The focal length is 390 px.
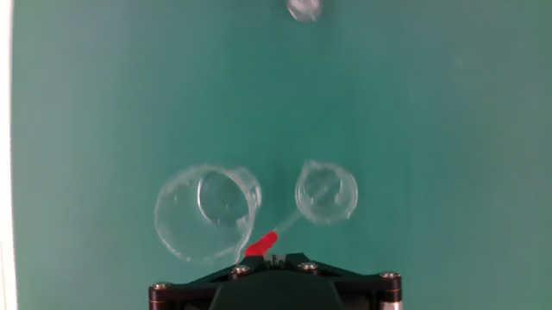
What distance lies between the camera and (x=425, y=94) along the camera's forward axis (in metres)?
0.340

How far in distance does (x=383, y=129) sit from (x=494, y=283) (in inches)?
6.95

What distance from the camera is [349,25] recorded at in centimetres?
33.5

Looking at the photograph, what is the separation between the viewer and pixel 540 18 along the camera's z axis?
1.097 ft

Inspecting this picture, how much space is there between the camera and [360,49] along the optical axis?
0.337 metres

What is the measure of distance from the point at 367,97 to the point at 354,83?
17 mm

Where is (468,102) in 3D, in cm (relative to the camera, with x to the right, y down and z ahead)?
(16.5, -5.0, 34.1)

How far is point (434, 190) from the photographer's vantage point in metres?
0.349

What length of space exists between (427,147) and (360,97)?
74 mm

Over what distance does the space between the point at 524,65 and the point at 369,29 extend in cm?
13.9

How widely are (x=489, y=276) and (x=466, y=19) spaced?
0.231m

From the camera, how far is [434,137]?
34.4 centimetres

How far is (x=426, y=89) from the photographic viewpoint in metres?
0.340

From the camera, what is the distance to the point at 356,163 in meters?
0.347

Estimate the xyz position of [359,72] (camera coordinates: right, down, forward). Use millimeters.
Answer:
(69, -76, 338)

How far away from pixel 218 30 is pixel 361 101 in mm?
138

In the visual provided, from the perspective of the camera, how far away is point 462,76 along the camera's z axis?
0.339 metres

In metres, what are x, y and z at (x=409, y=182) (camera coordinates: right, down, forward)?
(0.116, 0.020, 0.348)
